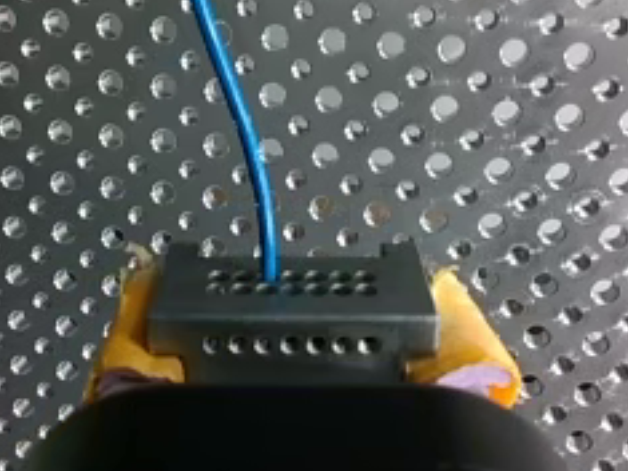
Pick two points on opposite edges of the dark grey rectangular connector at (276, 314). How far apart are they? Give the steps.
Physical span ≈ 4.4 cm
Opposite edges: (150, 314), (434, 314)
Span in pixels = 434 − 150 = 284 px
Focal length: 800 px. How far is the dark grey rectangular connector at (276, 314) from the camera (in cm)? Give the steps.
Distance from the camera = focal length × physical span ÷ span in pixels = 800 × 4.4 ÷ 284 = 12.4 cm
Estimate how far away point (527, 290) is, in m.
0.286
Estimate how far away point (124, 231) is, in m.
0.308
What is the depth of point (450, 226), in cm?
28.5
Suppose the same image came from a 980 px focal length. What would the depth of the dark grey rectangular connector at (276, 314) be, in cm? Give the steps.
Distance from the camera = focal length × physical span ÷ span in pixels = 980 × 4.4 ÷ 284 = 15.2 cm
